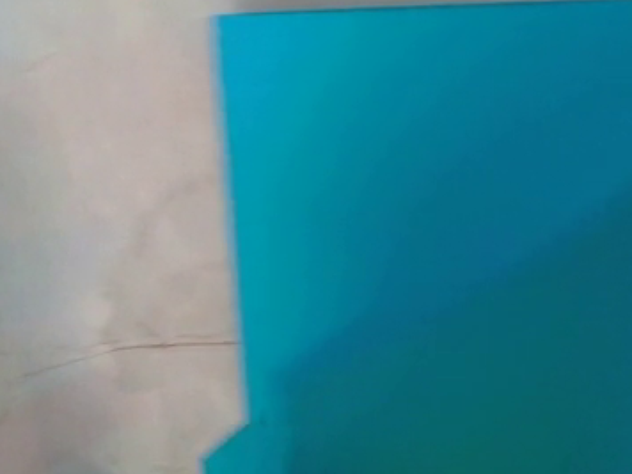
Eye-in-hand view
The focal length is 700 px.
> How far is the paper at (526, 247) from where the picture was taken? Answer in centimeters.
7.4 cm from the camera.
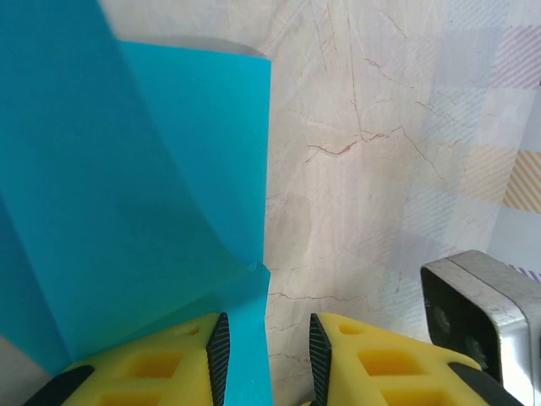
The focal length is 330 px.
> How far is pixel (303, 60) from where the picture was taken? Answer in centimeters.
9.2 cm from the camera.
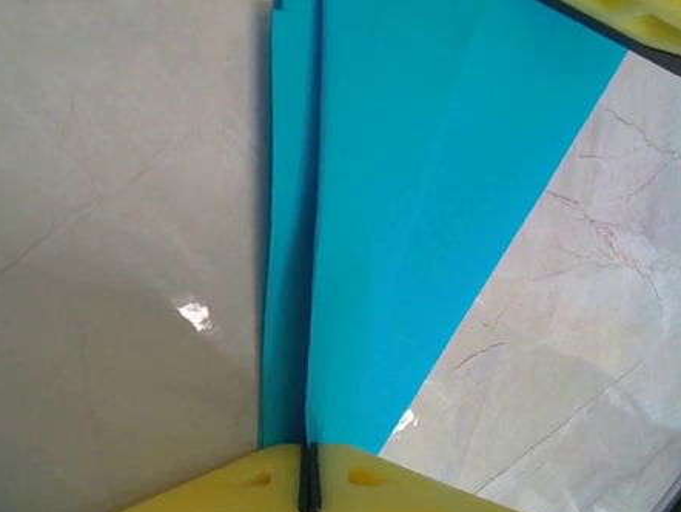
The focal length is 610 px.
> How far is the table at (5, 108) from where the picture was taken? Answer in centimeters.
5.3 cm from the camera.
